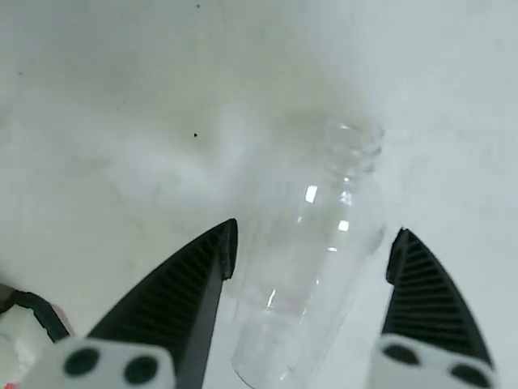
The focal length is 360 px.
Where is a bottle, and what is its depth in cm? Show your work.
Position in the image: (319, 235)
Edges: (253, 241), (362, 264)
Size in pixels = sqrt((362 - 253)**2 + (264 - 241)**2) = 111 px
Real size ~ 5.3 cm
Distance from the camera = focal length * real size / size in pixels = 360 * 5.3 / 111 = 17.2 cm
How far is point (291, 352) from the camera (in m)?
0.195
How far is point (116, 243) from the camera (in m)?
0.184
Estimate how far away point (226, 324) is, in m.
0.199
